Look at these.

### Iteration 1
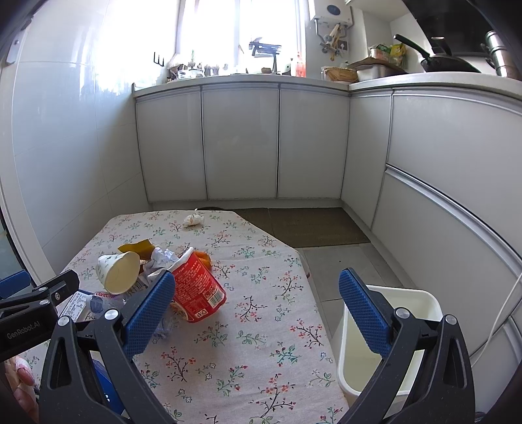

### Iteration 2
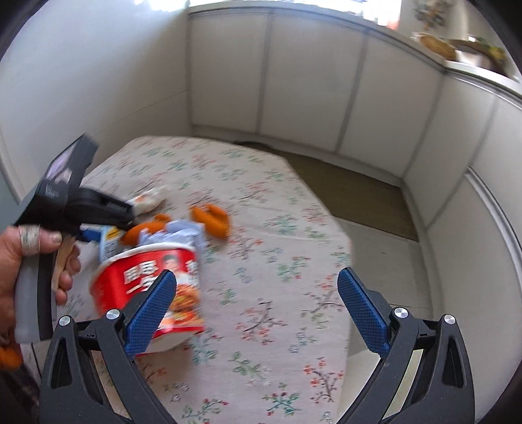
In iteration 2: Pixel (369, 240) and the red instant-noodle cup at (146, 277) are 71.5 cm apart.
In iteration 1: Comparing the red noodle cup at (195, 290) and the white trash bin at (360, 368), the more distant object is the white trash bin.
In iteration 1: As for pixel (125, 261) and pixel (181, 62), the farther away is pixel (181, 62).
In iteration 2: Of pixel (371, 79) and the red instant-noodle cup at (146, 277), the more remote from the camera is pixel (371, 79).
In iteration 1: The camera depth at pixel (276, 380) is 19.6 cm.
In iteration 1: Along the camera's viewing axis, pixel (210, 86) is 85.4 cm out.
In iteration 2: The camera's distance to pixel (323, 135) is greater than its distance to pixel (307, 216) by 52.2 cm.
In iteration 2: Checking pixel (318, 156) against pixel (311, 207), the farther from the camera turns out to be pixel (318, 156).
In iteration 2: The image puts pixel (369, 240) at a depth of 65.2 cm.
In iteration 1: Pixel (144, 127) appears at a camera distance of 92.5 cm.
